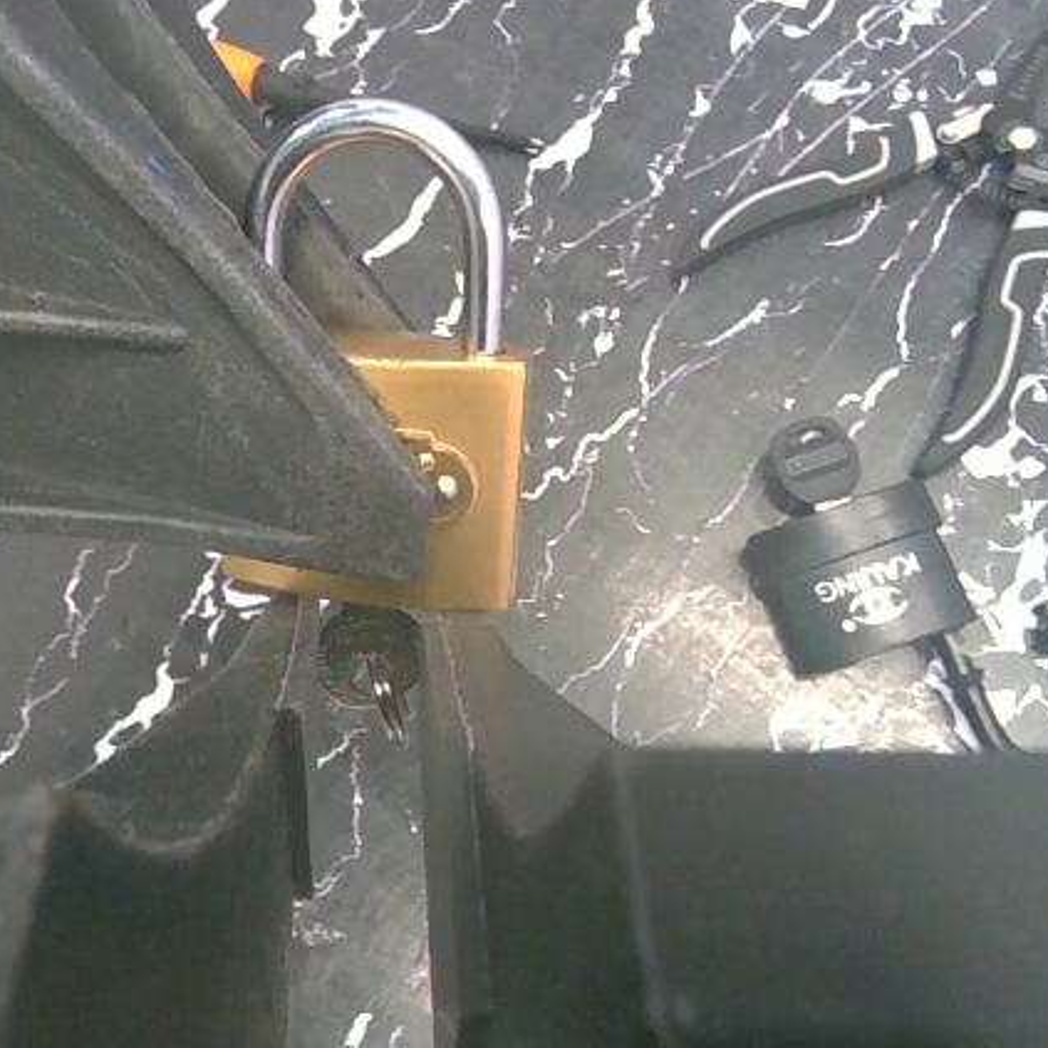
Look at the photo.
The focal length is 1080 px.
Q: would the brass padlock at (452, 380) travel farther from the camera or closer to it on its way to the black padlock at (851, 571)?
A: Farther.
Q: Could you work out how the black padlock at (851, 571) must move to reach the steel shackle at (355, 120), in terms of the camera's left/right, up/down and forward/back?
A: Left 14.7 cm; up 7.2 cm; back 21.3 cm.
Q: To place the black padlock at (851, 571) at the brass padlock at (452, 380), which direction across the image would it travel, left or right?
A: Left.
Q: Quick one: the black padlock at (851, 571) narrower than 8.2 cm?
A: Yes.
Q: To head to the black padlock at (851, 571), should the brass padlock at (452, 380) move down or up in the image?
A: Down.
